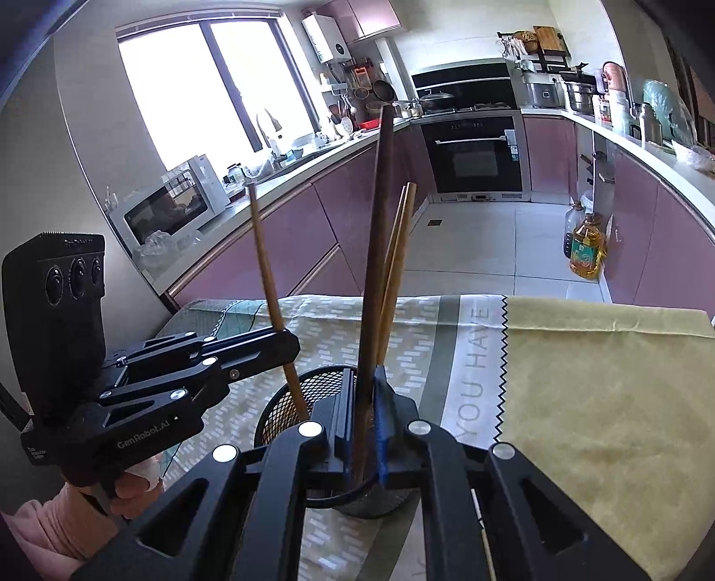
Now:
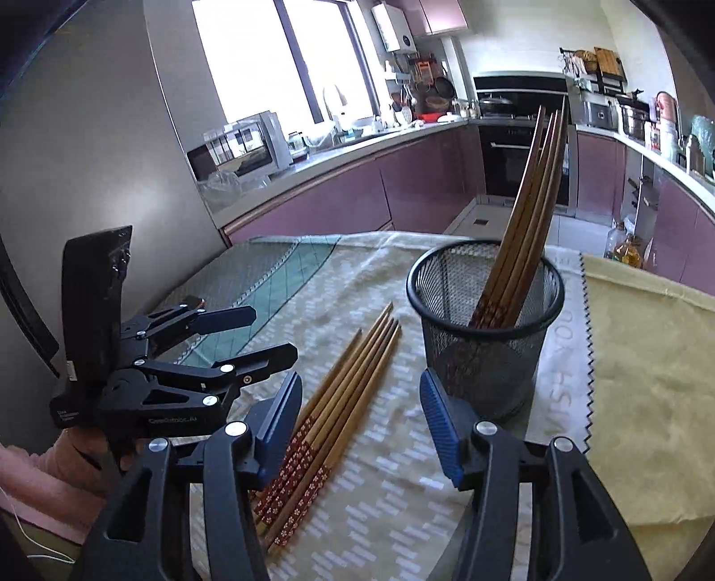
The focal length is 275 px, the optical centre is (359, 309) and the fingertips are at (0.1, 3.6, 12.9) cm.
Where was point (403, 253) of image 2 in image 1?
[312, 324]
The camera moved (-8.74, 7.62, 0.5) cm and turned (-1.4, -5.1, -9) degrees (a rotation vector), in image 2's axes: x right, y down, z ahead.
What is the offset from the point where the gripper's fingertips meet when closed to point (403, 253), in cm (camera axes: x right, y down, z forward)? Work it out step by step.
Same point in image 1: (312, 324)
Lens distortion: small
Corrected for the turn = (312, 324) rotated by (1.4, 5.1, 9) degrees = (336, 312)
Parallax in x = 336 - 403 = -67 px
Pixels from centre = 336 - 359 = -23 px
Depth = (focal length * move right - pixels from centre * move ahead) / parallax = (275 * (-8.74) - (-23) * 0.5) / (-67) = (-2403.5 - (-11.5)) / (-67) = -2392 / (-67) = 35.7 cm
Right of the camera ~ 5.8 cm
Down from the camera ~ -7.5 cm
Offset = (right, down, depth) - fingertips = (5.8, -7.5, 35.7) - (0.1, 3.6, 12.9) = (5.7, -11.1, 22.8) cm
Would the fingertips close on that exact spot? no
